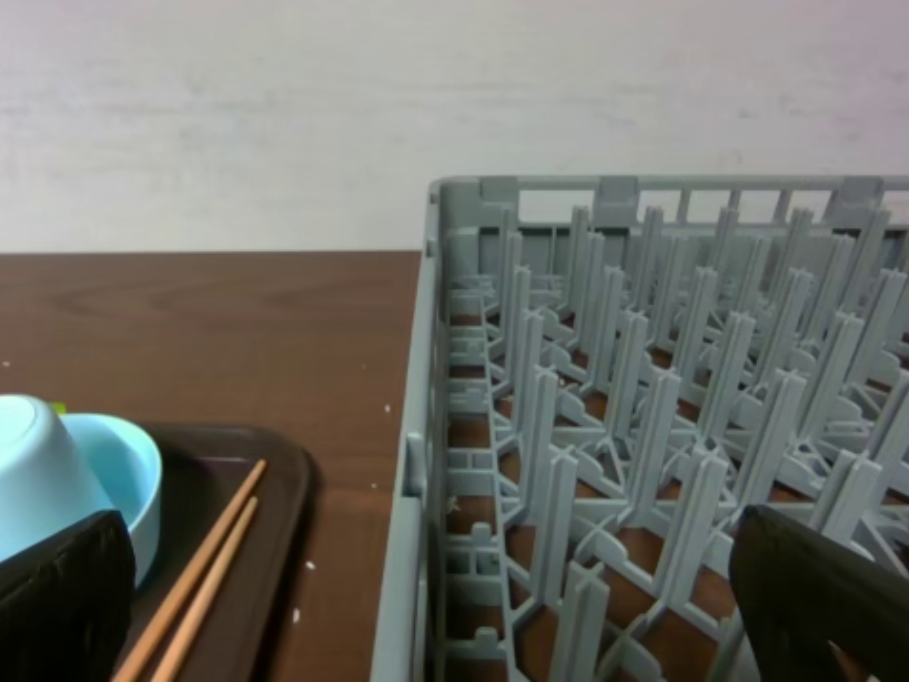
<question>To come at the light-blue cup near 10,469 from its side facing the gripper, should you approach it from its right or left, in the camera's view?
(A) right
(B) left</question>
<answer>A</answer>
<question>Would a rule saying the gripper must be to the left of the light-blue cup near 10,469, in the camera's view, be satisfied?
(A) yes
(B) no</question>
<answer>B</answer>
